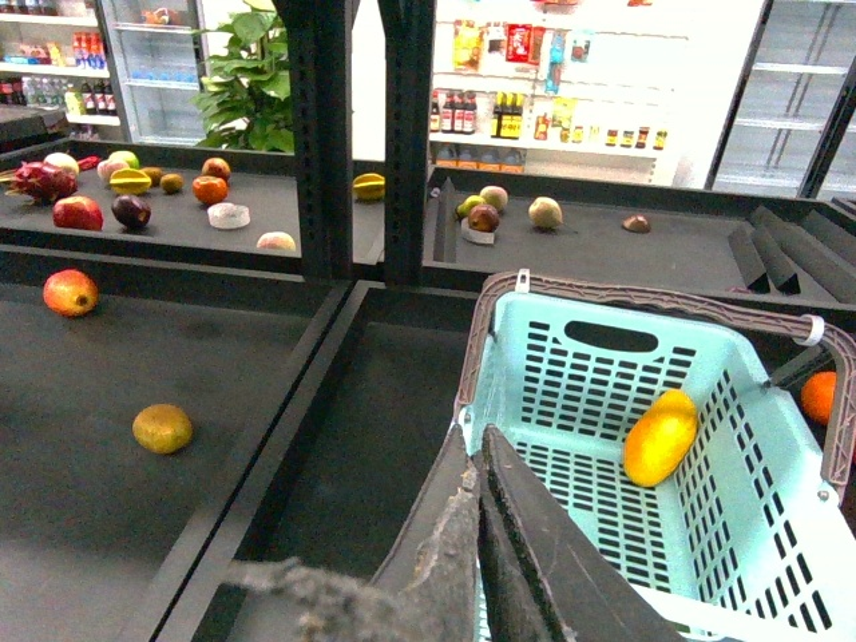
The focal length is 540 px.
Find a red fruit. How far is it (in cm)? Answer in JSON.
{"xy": [68, 290], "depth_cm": 89.0}
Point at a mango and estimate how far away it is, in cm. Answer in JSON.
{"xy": [661, 435], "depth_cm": 59.8}
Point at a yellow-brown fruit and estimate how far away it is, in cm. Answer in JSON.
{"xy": [162, 427], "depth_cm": 64.4}
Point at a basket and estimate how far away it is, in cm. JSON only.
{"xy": [535, 321], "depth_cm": 64.1}
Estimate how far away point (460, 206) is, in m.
1.399
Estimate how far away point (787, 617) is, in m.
0.388
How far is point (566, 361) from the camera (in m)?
0.648
